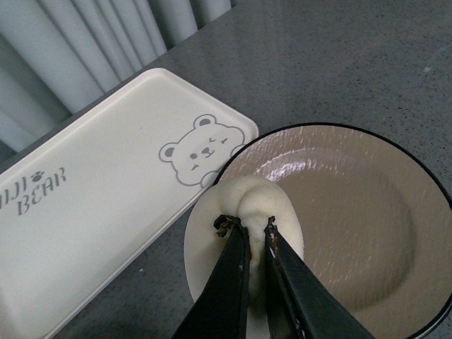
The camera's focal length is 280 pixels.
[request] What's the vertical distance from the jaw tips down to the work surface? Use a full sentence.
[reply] The tool tip's height over the work surface is 19.3 cm.
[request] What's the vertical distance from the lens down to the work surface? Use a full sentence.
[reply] The lens's height over the work surface is 28.9 cm.
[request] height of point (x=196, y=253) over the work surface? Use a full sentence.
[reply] Relative to the work surface, the height of point (x=196, y=253) is 18.7 cm.
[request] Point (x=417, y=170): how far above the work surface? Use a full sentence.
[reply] Measured up from the work surface, point (x=417, y=170) is at 4.3 cm.
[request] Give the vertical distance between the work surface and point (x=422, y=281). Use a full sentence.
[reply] Relative to the work surface, the height of point (x=422, y=281) is 3.9 cm.
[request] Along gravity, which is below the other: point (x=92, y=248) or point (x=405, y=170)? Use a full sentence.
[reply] Of point (x=92, y=248) and point (x=405, y=170), point (x=92, y=248) is lower.
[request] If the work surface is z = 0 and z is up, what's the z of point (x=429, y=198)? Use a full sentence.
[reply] Point (x=429, y=198) is 4.2 cm above the work surface.
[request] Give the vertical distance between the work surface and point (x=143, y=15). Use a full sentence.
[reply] Measured up from the work surface, point (x=143, y=15) is at 8.0 cm.
